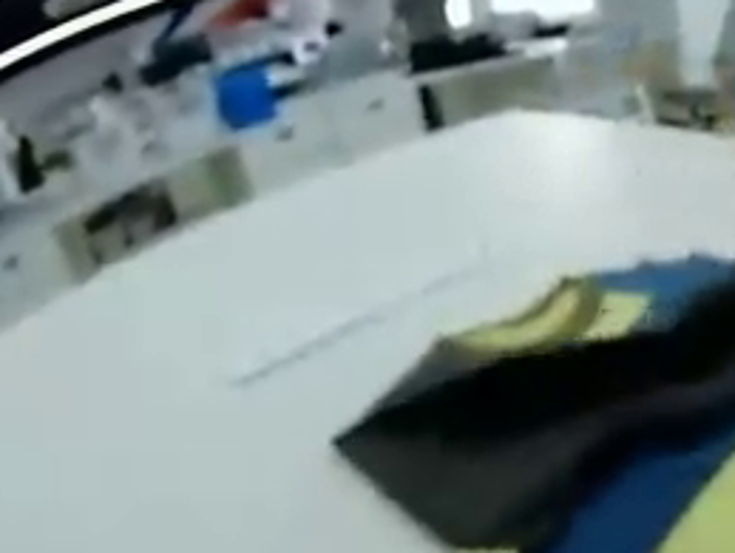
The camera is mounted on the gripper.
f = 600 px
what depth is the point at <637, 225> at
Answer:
53.4 centimetres.
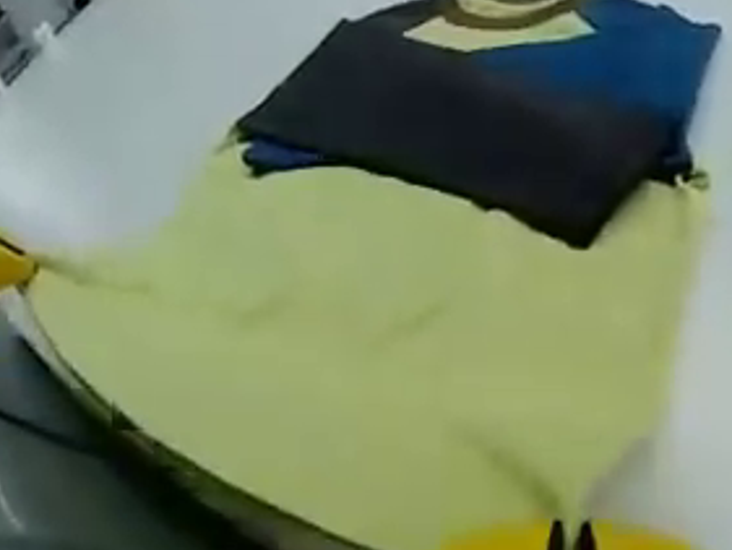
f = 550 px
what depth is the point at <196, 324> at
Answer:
29.8 centimetres.
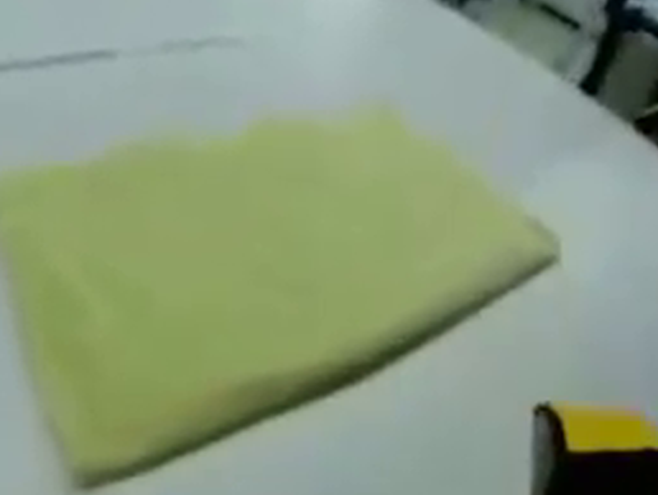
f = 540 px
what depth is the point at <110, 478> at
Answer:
20.5 centimetres.
